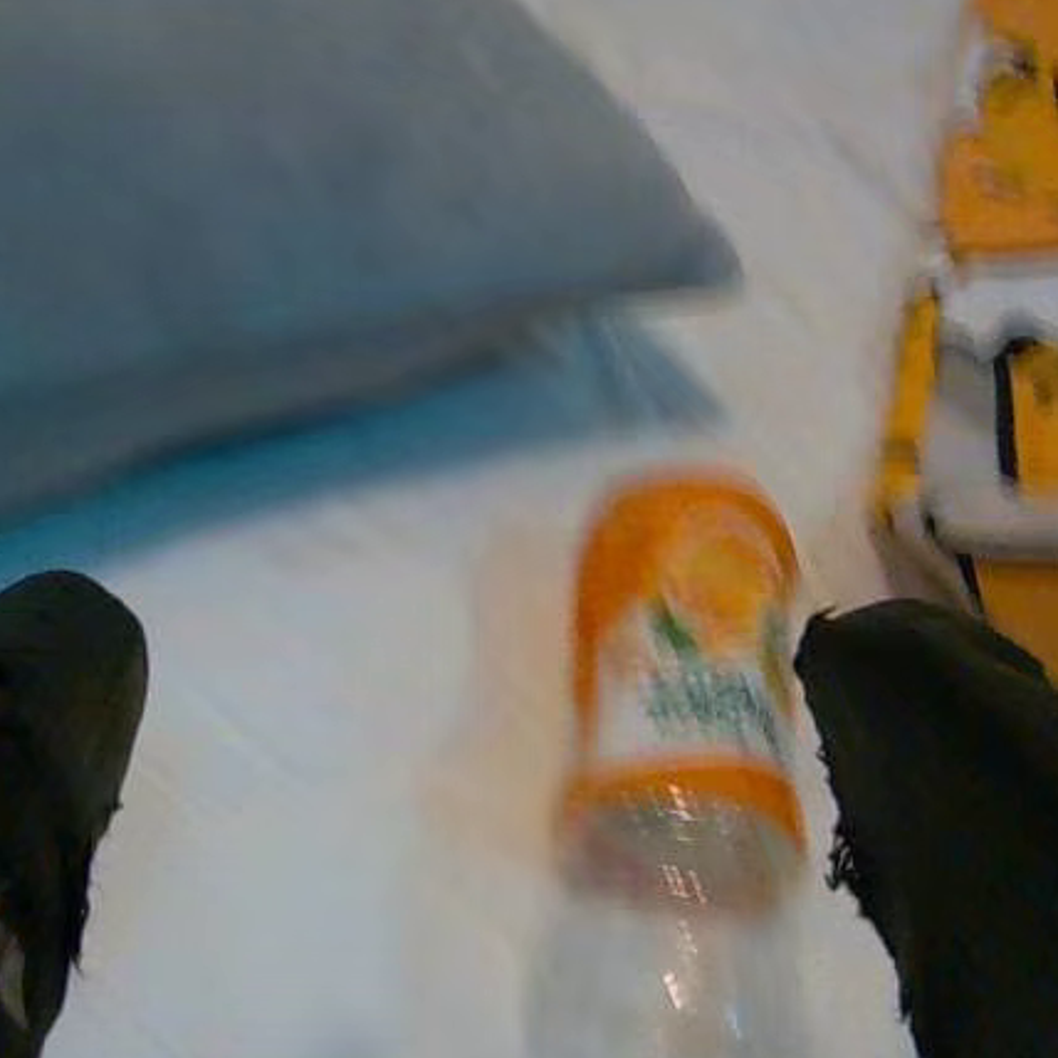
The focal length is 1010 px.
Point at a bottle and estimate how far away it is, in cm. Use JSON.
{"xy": [678, 807], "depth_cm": 21.5}
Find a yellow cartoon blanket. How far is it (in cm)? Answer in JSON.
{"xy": [1039, 418], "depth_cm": 32.7}
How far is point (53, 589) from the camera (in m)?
0.094
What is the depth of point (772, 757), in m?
0.221
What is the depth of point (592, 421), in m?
0.344
